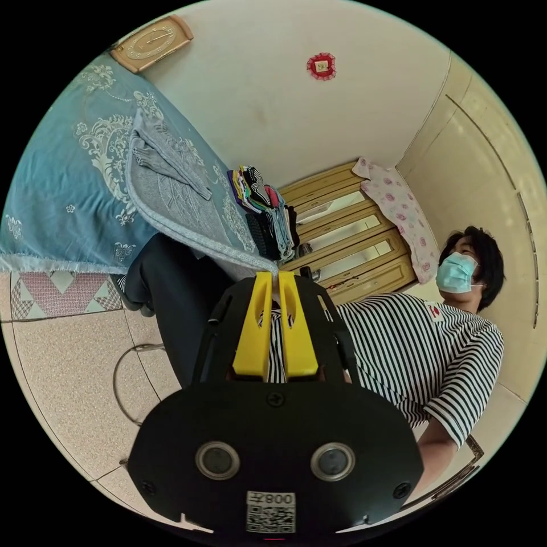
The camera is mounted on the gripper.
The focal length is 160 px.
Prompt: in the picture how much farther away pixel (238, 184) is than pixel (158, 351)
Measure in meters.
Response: Approx. 0.57m

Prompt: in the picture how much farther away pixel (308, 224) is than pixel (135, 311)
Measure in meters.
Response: Approx. 1.34m

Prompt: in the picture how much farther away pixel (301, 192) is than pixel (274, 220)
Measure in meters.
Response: Approx. 0.71m

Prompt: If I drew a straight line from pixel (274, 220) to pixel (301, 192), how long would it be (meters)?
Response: Approx. 1.05m

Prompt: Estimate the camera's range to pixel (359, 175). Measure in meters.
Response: Approx. 1.75m

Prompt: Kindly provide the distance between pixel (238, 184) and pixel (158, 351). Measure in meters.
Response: Approx. 1.37m

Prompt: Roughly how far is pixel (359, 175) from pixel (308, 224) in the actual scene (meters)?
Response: Approx. 1.05m

